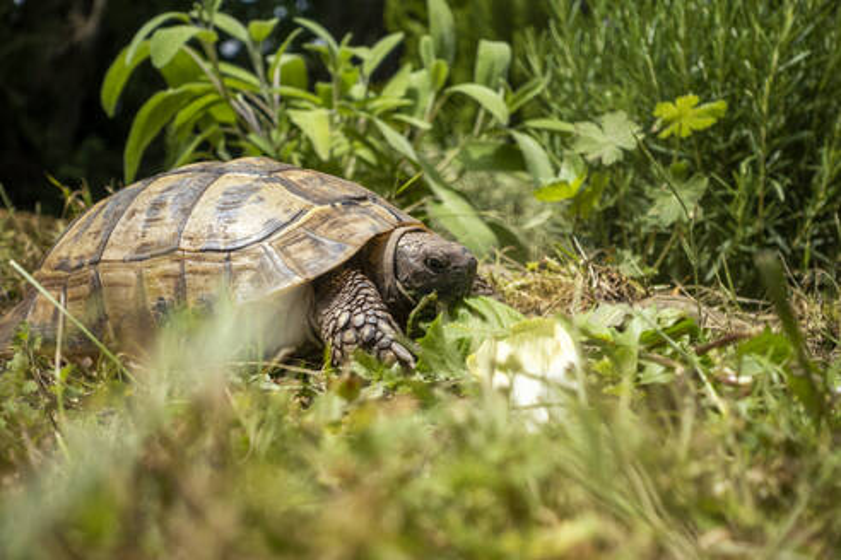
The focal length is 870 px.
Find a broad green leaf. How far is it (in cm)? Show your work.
Location: (464, 333)
Opposite edges: (419, 364), (505, 304)
Size in the image = √((505 − 419)² + (364 − 304)²) = 105 px
Physical size ≈ 5.0 cm
Depth = focal length × physical size / size in the image = 870 × 5.0 / 105 = 41.4 cm
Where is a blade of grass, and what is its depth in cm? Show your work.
Location: (70, 318)
Opposite edges: (9, 262), (134, 379)
Size in the image = √((134 − 9)² + (379 − 262)²) = 171 px
Physical size ≈ 6.7 cm
Depth = focal length × physical size / size in the image = 870 × 6.7 / 171 = 34.1 cm
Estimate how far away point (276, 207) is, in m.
0.481
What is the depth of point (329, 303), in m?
0.472
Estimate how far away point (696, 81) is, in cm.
61.2
